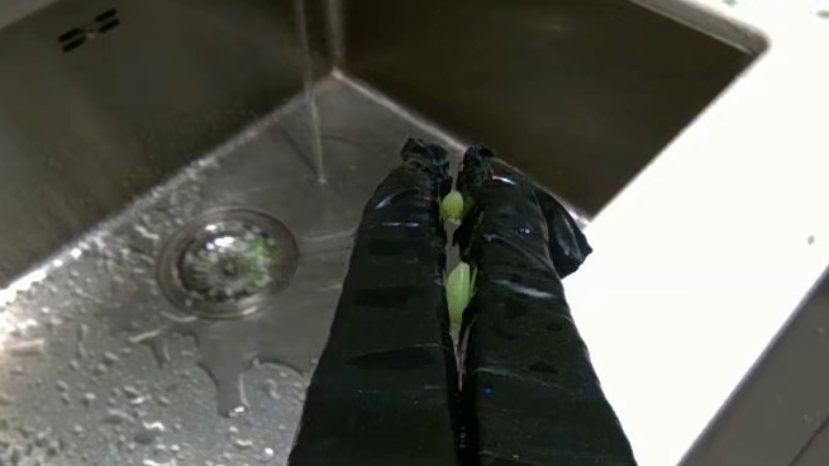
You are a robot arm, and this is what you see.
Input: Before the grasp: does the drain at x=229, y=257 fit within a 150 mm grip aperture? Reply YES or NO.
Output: YES.
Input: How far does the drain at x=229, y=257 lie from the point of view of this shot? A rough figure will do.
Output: 673 mm.
